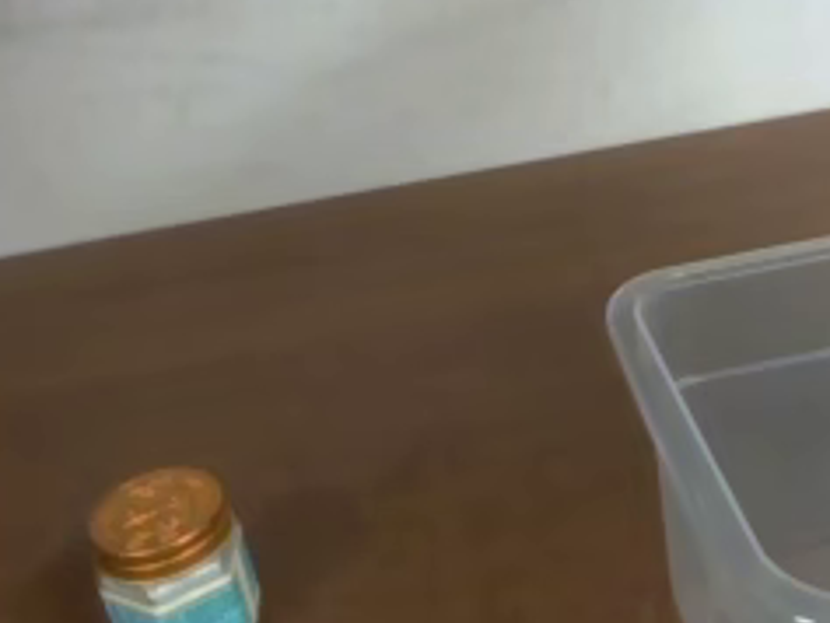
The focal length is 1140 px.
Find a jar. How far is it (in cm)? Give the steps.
Location: (180, 589)
Edge pixels: (102, 598), (242, 551)
Size in the image = √((242 − 102)² + (598 − 551)²) = 148 px
Physical size ≈ 4.1 cm
Depth = focal length × physical size ÷ size in the image = 1140 × 4.1 ÷ 148 = 31.6 cm
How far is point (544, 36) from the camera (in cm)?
59.5
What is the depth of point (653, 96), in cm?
61.8
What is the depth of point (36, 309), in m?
0.56
